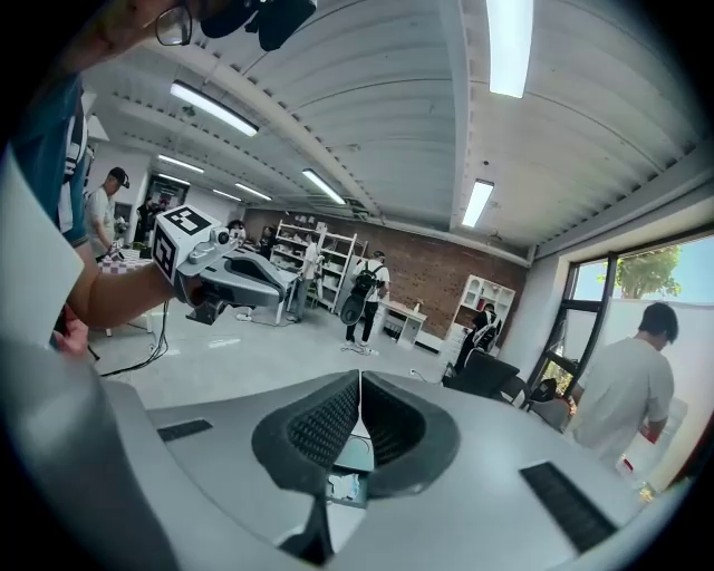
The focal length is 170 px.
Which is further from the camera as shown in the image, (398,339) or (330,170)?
(398,339)

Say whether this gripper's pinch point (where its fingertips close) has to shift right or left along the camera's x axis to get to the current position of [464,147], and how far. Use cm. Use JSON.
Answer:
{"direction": "right", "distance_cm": 117.2}

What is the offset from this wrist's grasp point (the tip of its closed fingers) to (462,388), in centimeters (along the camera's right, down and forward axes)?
(120.5, 109.9, 152.2)

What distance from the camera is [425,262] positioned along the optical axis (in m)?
4.77

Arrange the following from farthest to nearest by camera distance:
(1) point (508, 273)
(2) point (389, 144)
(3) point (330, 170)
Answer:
(1) point (508, 273) > (3) point (330, 170) > (2) point (389, 144)

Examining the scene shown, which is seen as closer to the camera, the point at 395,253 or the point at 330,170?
the point at 330,170

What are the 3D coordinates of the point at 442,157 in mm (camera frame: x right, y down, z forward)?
(1245, -2000, 2011)

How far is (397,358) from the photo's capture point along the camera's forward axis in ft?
11.56

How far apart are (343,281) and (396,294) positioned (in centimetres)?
169.3

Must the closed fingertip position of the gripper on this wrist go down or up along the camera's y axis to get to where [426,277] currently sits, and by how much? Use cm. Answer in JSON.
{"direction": "up", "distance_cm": 43.3}

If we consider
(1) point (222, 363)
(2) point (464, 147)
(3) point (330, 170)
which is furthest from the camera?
(3) point (330, 170)

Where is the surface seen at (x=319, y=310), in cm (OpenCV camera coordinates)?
(-121.8, 62.3, 501.0)

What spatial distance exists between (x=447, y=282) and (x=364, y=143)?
395.7 centimetres

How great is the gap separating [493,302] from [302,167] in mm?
6055

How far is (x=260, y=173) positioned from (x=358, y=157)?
155.17 inches

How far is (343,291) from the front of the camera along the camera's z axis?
5.10m

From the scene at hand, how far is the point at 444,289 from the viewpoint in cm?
450.9

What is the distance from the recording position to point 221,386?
1.38 metres

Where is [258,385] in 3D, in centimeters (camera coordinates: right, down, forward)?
(-118.7, 111.4, 164.5)

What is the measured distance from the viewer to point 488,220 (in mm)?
3116

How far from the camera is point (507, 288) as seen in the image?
3.50 meters

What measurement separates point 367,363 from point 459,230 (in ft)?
14.04

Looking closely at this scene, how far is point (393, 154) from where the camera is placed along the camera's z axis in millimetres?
2354

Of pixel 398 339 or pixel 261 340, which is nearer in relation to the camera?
pixel 261 340

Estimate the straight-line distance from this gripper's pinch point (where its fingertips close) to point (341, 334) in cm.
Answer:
396.5

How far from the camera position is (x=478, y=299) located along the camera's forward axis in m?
3.85

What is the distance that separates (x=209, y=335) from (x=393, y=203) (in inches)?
198.53
